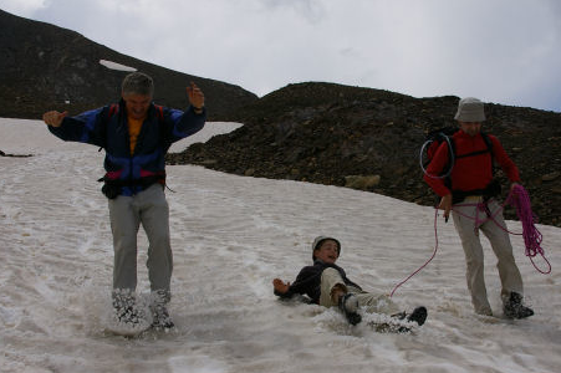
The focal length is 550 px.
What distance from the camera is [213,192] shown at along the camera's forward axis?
13.4m

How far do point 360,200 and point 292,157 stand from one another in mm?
5598

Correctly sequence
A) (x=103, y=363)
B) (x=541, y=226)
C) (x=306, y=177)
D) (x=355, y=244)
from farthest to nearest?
(x=306, y=177) > (x=541, y=226) > (x=355, y=244) > (x=103, y=363)

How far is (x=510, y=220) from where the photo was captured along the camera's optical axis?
12.3 metres

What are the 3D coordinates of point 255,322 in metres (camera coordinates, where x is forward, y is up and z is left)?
(4.85, -1.20, 0.22)

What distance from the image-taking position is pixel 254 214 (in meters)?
10.7

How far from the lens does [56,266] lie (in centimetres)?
632

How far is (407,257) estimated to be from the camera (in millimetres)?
8286

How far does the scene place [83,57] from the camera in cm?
6246

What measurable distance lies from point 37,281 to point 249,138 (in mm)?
16221

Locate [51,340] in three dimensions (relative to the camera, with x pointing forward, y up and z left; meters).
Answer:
(4.01, -1.10, 1.64)

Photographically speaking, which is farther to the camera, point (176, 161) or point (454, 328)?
point (176, 161)

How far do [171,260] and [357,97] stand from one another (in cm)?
2120

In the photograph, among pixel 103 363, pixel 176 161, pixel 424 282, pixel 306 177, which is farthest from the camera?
pixel 176 161

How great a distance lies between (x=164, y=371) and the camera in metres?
3.69

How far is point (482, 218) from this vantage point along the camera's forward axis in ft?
17.2

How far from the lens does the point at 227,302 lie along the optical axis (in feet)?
17.9

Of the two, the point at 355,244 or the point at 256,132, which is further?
the point at 256,132

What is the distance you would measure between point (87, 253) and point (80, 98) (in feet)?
174

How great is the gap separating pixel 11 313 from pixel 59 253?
2620 mm

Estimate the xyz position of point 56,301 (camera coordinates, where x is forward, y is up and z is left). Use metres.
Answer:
(5.01, -1.03, 2.00)

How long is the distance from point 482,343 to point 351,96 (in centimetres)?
2337

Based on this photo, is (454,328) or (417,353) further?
(454,328)
